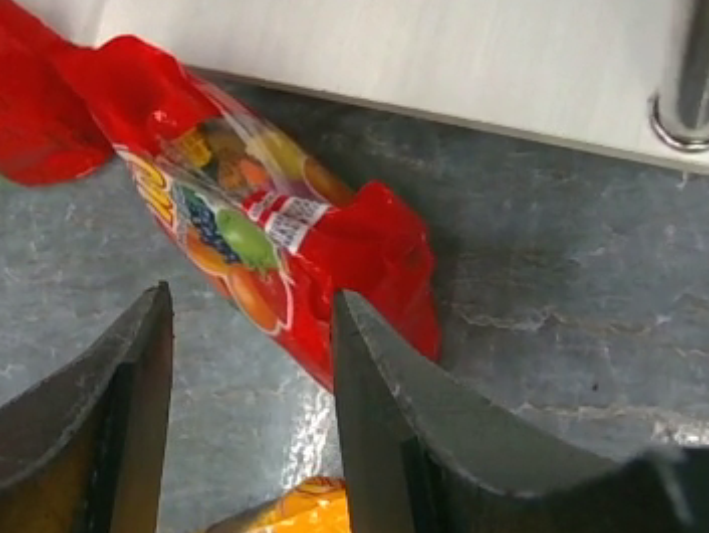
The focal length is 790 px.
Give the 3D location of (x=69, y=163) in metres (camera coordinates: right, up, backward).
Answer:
(-0.164, 0.059, -0.434)

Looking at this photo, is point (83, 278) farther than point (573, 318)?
Yes

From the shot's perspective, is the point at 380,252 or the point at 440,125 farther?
the point at 440,125

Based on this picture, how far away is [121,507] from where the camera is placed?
91mm

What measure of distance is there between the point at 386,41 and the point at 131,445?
270 millimetres

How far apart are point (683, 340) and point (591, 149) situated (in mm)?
96

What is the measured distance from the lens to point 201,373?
1.370 ft

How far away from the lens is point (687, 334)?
35.0cm

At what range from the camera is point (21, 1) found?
407mm

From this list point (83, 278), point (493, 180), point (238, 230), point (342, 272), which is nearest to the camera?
point (342, 272)

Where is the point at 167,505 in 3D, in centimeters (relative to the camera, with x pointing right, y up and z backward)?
(-9.9, -12.6, -41.6)

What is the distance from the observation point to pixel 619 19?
1.008ft

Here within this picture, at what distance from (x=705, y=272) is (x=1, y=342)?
0.381 metres

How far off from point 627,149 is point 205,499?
0.867 feet

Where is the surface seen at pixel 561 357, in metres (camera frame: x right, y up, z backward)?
(0.090, -0.039, -0.364)

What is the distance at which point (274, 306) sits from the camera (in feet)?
1.099

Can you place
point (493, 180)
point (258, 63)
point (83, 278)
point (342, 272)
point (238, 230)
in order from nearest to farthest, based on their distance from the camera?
point (342, 272)
point (238, 230)
point (258, 63)
point (493, 180)
point (83, 278)

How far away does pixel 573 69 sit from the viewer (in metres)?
0.311

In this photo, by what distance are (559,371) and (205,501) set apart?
188 mm

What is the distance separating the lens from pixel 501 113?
1.042ft

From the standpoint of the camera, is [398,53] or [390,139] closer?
[398,53]

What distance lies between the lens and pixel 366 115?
0.405 m

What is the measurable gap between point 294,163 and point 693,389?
190 millimetres
